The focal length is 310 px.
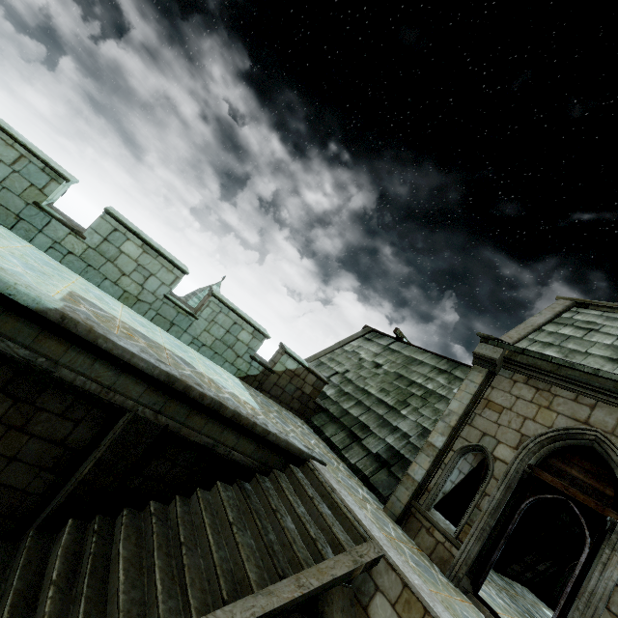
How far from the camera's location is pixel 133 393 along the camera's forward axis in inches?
195

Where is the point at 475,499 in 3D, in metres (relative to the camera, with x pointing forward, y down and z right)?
(6.27, 3.87, 3.38)

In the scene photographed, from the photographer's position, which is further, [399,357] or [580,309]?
[399,357]

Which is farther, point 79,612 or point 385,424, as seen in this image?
point 385,424

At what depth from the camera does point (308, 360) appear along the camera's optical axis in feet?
51.2

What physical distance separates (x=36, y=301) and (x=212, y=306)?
505 cm

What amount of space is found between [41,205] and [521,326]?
1243cm

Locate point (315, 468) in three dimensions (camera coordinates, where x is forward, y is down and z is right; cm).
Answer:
(655, 339, 13)

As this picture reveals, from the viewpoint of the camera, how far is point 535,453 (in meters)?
6.14

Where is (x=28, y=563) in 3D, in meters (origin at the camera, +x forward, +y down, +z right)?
(4.18, 3.44, -3.79)

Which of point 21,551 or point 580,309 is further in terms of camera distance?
point 580,309

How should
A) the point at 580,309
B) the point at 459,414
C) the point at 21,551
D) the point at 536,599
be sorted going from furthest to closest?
the point at 536,599, the point at 580,309, the point at 459,414, the point at 21,551

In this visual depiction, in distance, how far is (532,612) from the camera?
8.63m

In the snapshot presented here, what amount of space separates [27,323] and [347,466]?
826 cm

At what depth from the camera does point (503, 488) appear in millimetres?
6113

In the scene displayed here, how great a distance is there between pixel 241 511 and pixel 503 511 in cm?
504

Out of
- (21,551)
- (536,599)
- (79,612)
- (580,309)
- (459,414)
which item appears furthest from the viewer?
(536,599)

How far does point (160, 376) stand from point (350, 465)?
658 cm

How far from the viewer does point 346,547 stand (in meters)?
4.89

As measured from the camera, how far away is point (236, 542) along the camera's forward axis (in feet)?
15.7

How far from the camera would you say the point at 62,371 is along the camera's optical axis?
4418 millimetres

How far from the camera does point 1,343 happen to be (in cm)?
404

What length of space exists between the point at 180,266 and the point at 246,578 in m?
6.88
